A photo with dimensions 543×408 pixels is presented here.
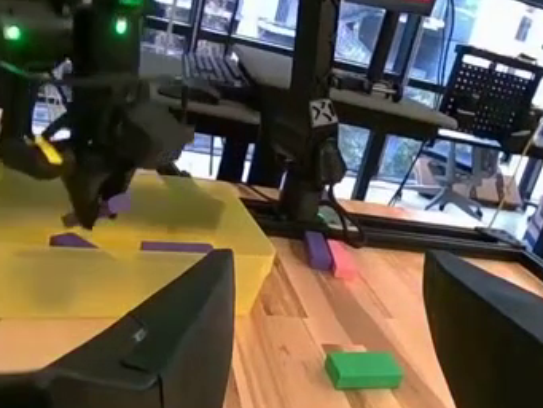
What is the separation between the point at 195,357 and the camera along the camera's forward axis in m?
0.075

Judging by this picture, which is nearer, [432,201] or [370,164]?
[370,164]

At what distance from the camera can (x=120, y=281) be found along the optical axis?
42.4 cm

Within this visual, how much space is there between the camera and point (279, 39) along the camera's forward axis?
2956mm

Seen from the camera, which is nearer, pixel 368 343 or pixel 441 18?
pixel 368 343

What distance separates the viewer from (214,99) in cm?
104.3

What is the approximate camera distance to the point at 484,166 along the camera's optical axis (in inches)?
145.99

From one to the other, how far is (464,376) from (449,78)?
238.7 centimetres

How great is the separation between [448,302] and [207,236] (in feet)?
1.727

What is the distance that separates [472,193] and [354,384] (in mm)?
3613

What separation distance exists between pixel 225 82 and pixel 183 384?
3.668 feet

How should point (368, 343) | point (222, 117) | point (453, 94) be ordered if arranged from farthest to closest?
1. point (453, 94)
2. point (222, 117)
3. point (368, 343)

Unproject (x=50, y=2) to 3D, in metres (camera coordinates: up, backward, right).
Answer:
(0.153, -0.392, -0.167)

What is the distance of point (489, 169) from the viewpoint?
3.746 metres

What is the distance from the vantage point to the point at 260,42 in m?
2.945

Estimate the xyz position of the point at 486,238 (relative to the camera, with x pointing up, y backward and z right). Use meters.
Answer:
(-0.055, -0.821, 0.347)

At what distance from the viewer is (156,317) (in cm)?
7.5

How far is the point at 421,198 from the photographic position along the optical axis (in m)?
3.660

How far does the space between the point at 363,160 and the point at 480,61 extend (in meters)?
0.849

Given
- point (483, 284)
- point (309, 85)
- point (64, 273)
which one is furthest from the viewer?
point (309, 85)

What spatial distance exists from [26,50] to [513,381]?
405mm

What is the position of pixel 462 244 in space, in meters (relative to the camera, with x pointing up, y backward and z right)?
(-0.061, -0.768, 0.288)

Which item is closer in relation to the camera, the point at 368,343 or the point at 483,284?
the point at 483,284
